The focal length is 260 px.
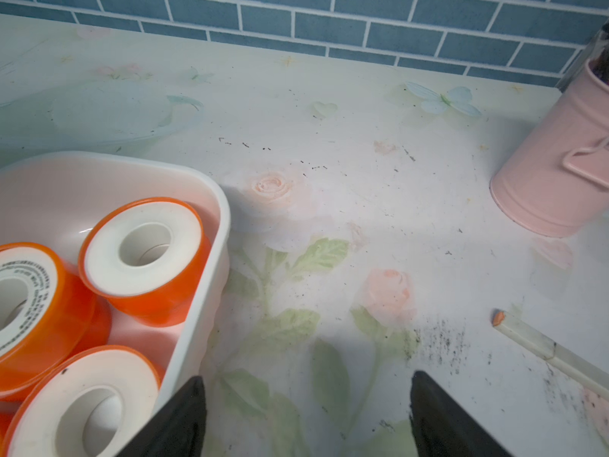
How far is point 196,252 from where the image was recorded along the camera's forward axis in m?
0.160

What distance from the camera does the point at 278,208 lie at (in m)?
0.255

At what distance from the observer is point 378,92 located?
0.401 m

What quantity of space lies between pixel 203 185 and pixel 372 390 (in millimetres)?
175

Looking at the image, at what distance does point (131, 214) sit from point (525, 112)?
53.1 centimetres

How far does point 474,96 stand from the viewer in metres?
0.418

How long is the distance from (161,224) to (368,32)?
18.23 inches

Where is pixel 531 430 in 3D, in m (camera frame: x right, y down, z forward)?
(0.148, 0.123, 0.165)

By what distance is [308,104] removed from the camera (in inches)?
14.48

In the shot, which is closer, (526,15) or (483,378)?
(483,378)

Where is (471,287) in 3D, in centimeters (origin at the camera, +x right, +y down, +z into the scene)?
(14.3, 4.8, 22.2)

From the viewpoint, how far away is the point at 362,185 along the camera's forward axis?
28.3cm

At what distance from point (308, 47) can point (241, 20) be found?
123 millimetres

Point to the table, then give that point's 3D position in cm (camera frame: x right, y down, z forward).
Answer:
[367,178], at (7.0, -5.1, 28.9)

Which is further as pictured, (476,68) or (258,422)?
(476,68)

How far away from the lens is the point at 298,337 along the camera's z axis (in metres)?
0.187

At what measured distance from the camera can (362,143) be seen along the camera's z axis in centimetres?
32.5

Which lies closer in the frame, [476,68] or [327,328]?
[327,328]
